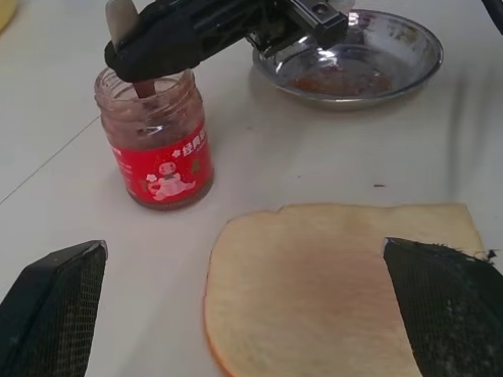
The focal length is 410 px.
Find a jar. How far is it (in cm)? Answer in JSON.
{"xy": [156, 133], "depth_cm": 20.5}
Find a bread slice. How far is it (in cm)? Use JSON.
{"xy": [304, 322], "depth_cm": 18.0}
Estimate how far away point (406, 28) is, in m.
0.324
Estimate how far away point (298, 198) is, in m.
0.245
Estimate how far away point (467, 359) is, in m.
0.069
